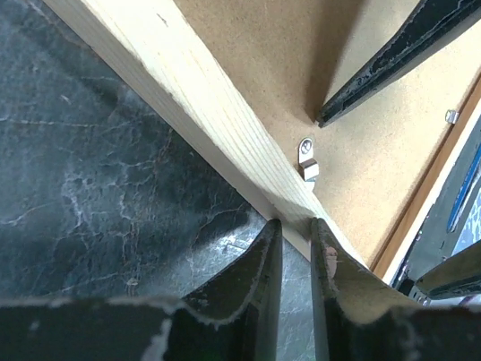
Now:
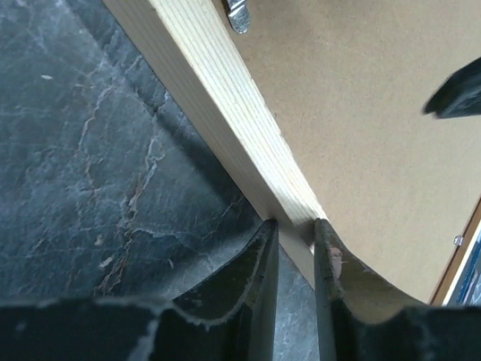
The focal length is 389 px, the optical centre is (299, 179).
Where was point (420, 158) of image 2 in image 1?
out of view
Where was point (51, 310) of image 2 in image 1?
on the gripper
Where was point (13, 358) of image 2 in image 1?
on the gripper
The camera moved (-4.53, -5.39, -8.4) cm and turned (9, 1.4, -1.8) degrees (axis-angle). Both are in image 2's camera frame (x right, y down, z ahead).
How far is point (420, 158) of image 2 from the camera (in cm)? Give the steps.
In image 1: out of view, so can't triangulate
Depth by eye ~ 24.4 cm
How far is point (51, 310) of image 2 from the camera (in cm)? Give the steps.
In image 1: it moves with the camera, so can't triangulate
Depth by eye ~ 3.4 cm
